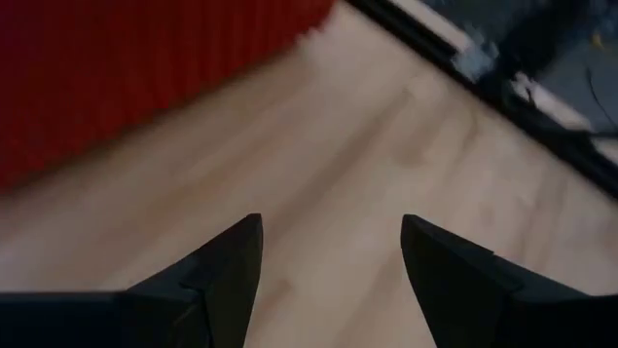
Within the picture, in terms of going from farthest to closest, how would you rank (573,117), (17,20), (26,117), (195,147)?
(573,117) → (195,147) → (26,117) → (17,20)

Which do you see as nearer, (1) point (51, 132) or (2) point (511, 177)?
(1) point (51, 132)

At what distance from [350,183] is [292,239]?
0.118 metres

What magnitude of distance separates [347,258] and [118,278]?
24.0cm

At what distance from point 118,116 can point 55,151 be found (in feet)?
0.219

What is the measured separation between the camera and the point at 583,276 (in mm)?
454

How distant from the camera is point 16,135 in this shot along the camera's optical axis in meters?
0.260

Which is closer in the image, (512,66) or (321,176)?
(321,176)

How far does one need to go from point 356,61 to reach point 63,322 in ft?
1.955

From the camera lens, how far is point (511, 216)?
0.479 meters

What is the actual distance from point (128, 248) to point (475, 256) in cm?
33.0

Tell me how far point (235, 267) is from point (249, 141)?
358 mm

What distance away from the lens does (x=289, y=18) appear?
1.442ft

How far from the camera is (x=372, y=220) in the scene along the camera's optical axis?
409 millimetres

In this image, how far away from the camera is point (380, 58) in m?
0.602

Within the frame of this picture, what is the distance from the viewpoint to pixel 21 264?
284 mm

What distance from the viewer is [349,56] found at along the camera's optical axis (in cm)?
58.0

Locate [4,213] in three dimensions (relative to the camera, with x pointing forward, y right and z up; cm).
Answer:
(30.1, -29.2, -3.8)

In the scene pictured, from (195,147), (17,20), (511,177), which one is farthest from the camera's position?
(511,177)

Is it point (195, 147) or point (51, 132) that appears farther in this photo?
point (195, 147)

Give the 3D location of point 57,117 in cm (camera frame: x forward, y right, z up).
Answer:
(28.1, -22.5, 5.1)

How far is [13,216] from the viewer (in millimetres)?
301

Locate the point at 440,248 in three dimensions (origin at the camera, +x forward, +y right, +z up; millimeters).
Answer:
(81, 34, -19)
